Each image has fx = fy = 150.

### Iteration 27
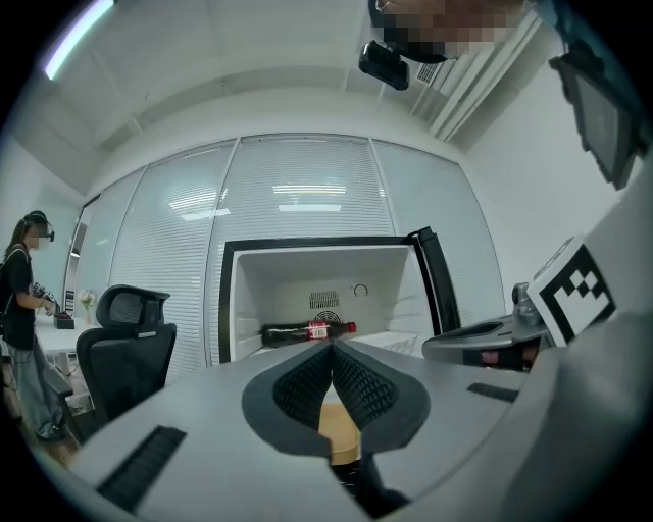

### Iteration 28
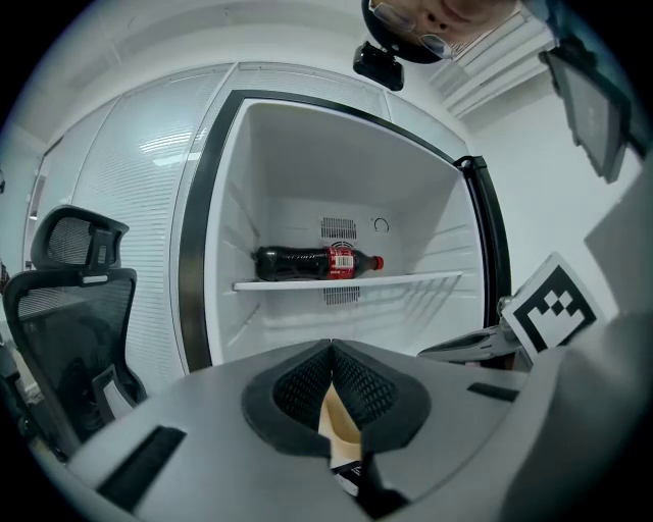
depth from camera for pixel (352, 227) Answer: Close to 364 millimetres.
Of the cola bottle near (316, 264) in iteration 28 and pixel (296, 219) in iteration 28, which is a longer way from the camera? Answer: Pixel (296, 219) in iteration 28 lies farther out.
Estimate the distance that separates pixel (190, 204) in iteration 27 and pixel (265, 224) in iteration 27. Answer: They're about 614 millimetres apart.
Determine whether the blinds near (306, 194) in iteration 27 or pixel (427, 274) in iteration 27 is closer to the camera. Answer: Going with pixel (427, 274) in iteration 27.
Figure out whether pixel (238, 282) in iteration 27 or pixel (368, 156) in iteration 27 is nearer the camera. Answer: Pixel (238, 282) in iteration 27 is in front.
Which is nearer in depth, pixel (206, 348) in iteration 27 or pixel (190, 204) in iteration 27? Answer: pixel (206, 348) in iteration 27
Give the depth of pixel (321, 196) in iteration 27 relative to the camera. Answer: I'd say 918 millimetres.
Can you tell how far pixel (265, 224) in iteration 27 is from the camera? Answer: 830 millimetres.
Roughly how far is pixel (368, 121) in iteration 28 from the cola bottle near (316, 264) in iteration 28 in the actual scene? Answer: 220 millimetres
